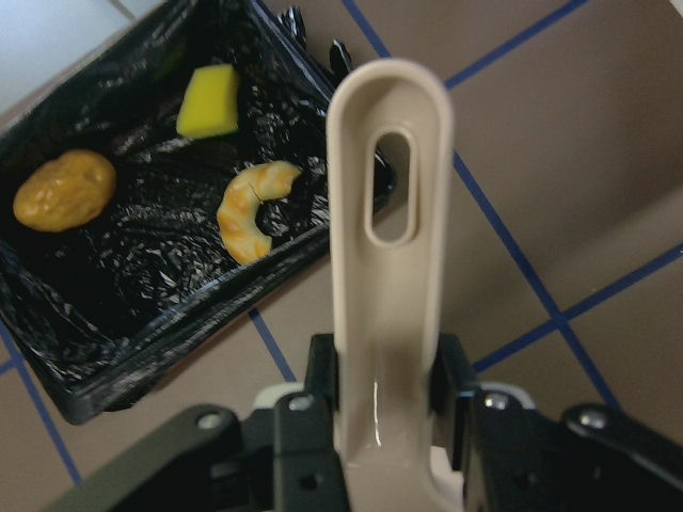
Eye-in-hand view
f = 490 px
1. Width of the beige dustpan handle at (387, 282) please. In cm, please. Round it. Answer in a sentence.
The beige dustpan handle at (387, 282) is approximately 3 cm in width.
